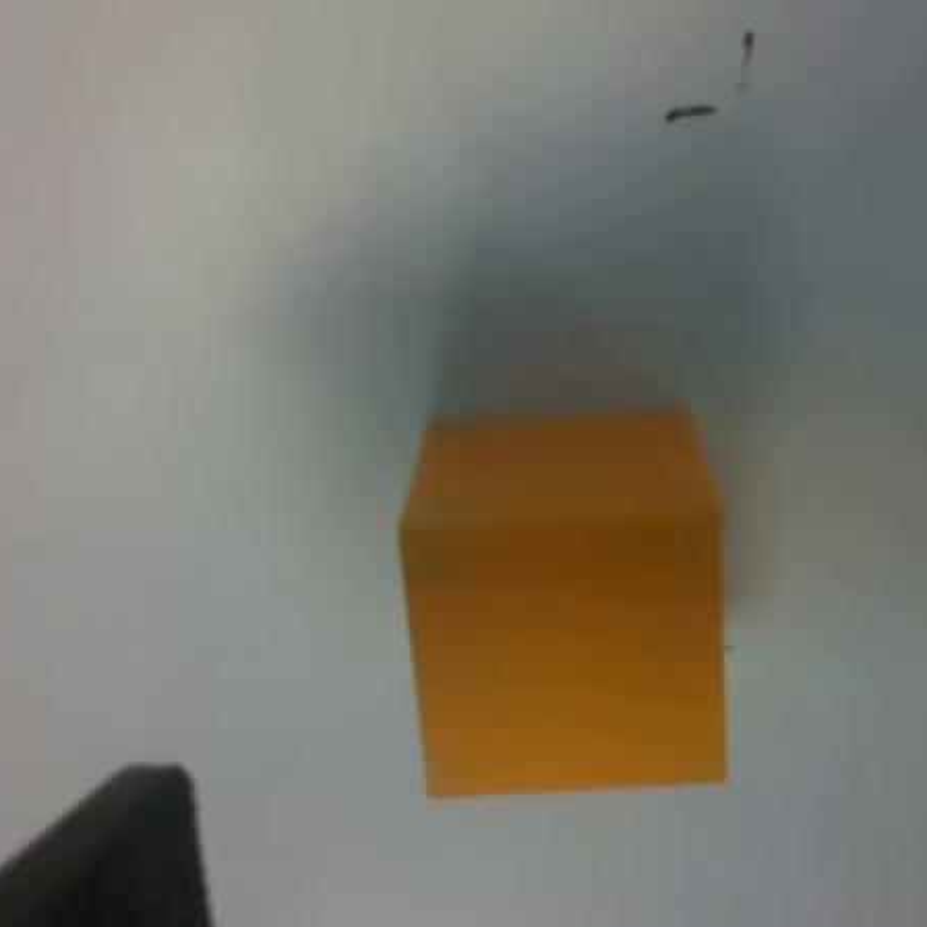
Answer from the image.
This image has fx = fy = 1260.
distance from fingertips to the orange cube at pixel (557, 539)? 1.7 inches.
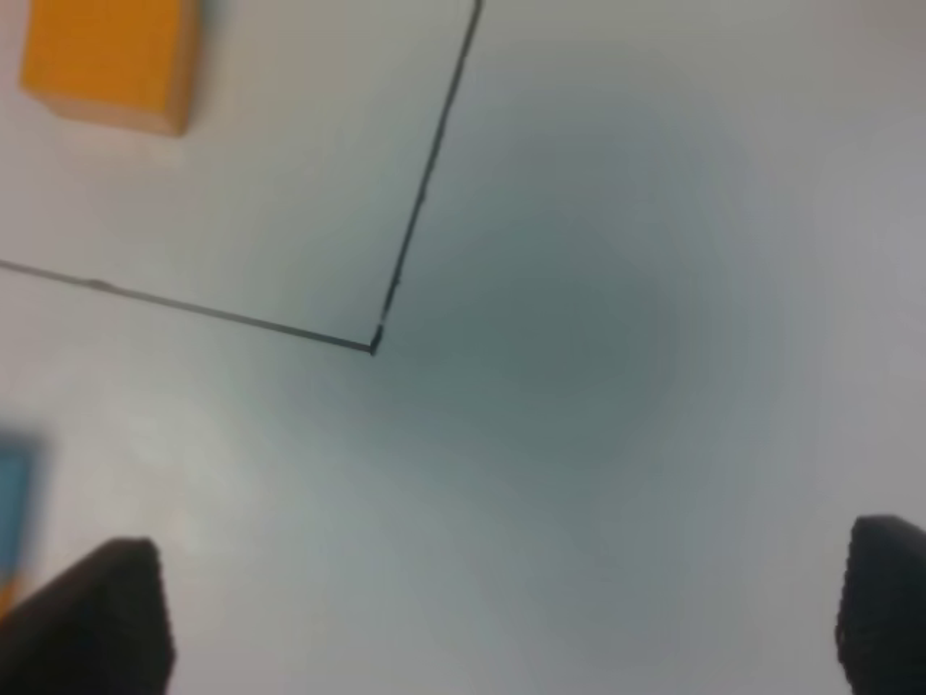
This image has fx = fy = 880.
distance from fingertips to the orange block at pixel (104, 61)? 8.3 inches.
